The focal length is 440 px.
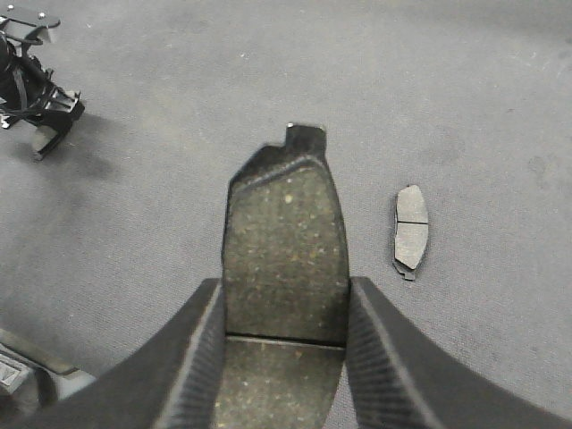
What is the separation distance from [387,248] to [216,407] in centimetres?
38.5

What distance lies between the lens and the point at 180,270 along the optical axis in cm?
50.7

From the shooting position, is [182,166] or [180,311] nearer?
[180,311]

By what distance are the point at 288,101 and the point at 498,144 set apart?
0.886ft

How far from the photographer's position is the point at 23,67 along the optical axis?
502mm

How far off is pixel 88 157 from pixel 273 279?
549 mm

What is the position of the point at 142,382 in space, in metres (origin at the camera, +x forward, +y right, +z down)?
(0.074, -0.024, 0.031)

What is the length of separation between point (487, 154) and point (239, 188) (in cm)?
47.9

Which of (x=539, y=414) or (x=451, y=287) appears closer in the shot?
(x=539, y=414)

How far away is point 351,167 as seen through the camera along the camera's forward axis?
543 millimetres

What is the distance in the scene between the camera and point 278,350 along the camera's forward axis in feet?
0.413

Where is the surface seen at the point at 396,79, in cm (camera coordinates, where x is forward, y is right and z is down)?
(60.2, 15.0, -16.3)

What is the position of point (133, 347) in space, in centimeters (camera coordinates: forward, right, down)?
(47.3, -16.1, 15.8)

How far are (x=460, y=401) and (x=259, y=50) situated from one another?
0.647 meters

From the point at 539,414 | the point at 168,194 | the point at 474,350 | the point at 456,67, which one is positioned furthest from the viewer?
the point at 456,67

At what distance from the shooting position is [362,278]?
12.8 cm

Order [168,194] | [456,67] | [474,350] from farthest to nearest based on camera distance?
[456,67] > [168,194] > [474,350]

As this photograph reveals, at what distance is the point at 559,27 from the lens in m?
0.615

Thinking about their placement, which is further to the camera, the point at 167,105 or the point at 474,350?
the point at 167,105

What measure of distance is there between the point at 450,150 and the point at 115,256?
420 millimetres

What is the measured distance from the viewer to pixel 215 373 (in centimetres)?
10.6

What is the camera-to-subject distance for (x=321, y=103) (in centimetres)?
59.7

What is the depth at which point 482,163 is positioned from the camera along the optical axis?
525mm
